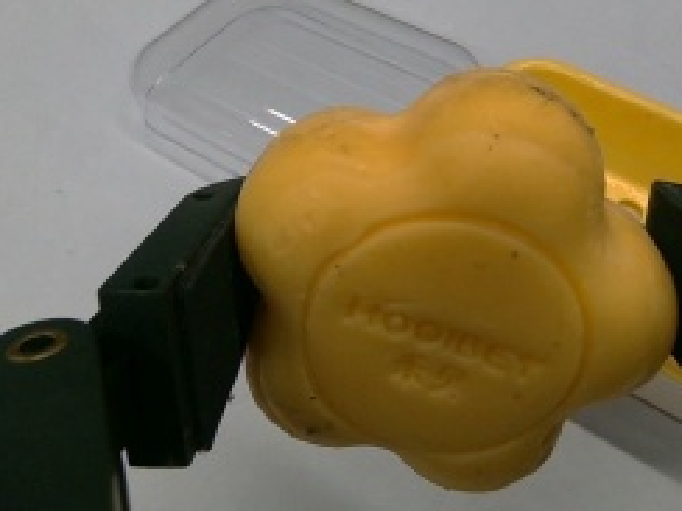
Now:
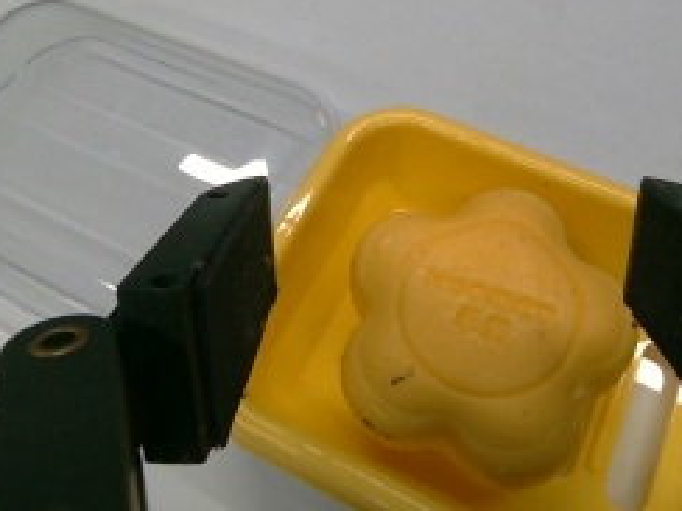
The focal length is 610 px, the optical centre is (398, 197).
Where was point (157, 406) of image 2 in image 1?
on the gripper
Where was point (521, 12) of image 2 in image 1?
[613, 25]
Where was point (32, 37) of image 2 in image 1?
[237, 3]
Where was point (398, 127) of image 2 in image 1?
[540, 70]
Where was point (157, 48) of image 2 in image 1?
[334, 20]
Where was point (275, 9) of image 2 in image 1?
[423, 3]
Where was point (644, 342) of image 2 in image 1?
out of view
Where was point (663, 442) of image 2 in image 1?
out of view
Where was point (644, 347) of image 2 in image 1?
out of view
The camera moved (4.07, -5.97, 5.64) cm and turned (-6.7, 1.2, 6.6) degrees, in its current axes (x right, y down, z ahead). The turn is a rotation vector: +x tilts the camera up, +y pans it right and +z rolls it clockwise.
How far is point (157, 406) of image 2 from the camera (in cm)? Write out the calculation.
Same point in image 1: it moves with the camera, so can't triangulate
Depth by eye ≈ 7.1 cm
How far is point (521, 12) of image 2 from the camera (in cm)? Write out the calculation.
Same point in image 1: (613, 25)
Lens distortion: small
Corrected for the turn = (613, 25) rotated by (6.7, -1.2, -6.6) degrees = (582, -78)
Parallax in y = -78 − 12 = -90 px
Pixels from centre = -78 − 197 = -275 px
Depth = (focal length × move down − pixels from centre × move ahead) ÷ parallax = (610 × (-5.97) − (-275) × 5.64) ÷ (-90) = (-3641.7 − (-1551)) ÷ (-90) = -2090.7 ÷ (-90) = 23.2 cm
